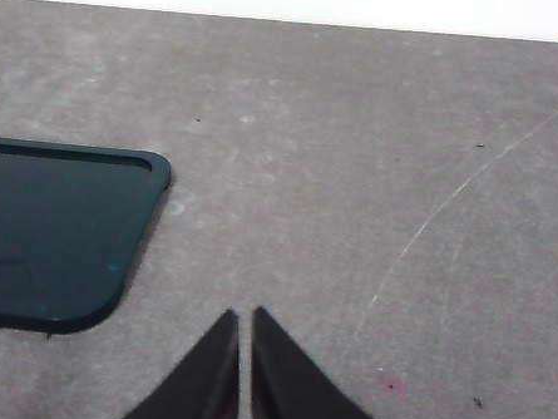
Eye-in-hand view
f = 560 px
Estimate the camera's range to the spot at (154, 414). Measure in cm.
8.0 cm

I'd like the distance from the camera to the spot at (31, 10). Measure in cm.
64.4 cm

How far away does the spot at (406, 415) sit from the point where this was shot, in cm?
24.7 cm

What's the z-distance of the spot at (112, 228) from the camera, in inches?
12.8 in

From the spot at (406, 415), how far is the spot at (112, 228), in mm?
186 mm

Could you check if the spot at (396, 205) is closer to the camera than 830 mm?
Yes

